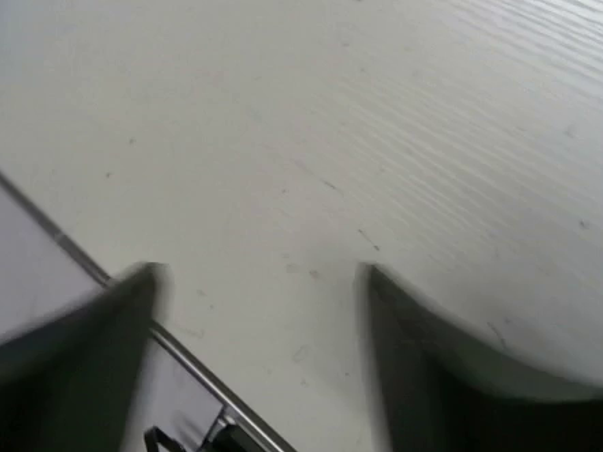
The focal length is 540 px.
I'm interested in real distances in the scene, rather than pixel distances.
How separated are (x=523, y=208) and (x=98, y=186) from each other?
0.28 meters

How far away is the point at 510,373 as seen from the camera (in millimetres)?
77

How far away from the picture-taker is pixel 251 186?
0.32m

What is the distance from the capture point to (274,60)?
0.973 feet

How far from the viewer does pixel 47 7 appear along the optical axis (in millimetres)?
376

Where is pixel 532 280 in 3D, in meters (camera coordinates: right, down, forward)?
(0.108, 0.025, 0.253)

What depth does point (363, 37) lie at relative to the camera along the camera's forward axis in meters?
0.27

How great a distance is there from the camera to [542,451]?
5.1 centimetres

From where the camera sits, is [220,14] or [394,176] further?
[220,14]

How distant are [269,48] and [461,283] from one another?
16.3 centimetres

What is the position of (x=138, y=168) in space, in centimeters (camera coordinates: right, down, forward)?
(-11.1, -3.9, 36.0)

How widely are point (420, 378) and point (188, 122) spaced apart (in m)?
0.28

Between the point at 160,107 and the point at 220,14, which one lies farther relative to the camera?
the point at 160,107

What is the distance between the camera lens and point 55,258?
16.29 inches

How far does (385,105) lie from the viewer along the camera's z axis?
0.27 metres

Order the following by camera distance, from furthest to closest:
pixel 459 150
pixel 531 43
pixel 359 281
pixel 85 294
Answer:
pixel 85 294
pixel 359 281
pixel 459 150
pixel 531 43

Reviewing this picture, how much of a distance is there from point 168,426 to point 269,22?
28.3cm

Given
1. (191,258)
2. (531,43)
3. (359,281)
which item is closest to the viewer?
(531,43)

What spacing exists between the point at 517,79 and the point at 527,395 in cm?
21.0

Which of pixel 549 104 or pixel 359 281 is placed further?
pixel 359 281

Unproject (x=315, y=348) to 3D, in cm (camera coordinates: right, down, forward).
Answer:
(0.8, 7.2, 31.6)

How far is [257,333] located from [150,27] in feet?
0.67

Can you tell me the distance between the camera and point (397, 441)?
0.10 m
